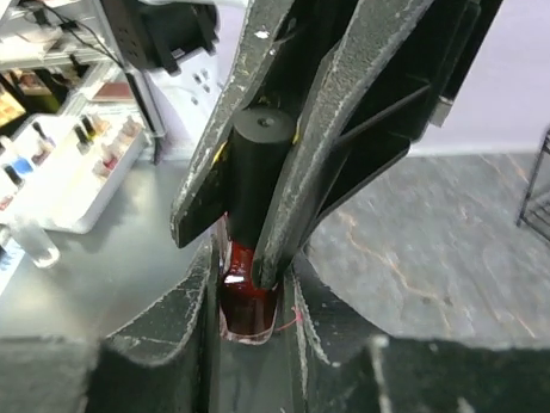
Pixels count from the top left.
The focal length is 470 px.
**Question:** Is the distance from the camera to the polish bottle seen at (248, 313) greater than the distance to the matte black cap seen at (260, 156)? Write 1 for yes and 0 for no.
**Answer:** 1

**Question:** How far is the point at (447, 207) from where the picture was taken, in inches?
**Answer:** Roughly 28.0 in.

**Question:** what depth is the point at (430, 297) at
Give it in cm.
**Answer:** It's 61.3 cm away.

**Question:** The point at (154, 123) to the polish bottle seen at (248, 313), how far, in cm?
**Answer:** approx 79.5 cm

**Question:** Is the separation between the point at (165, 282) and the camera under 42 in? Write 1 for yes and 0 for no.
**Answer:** 1

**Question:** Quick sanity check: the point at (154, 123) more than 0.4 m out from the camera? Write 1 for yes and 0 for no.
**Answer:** 1

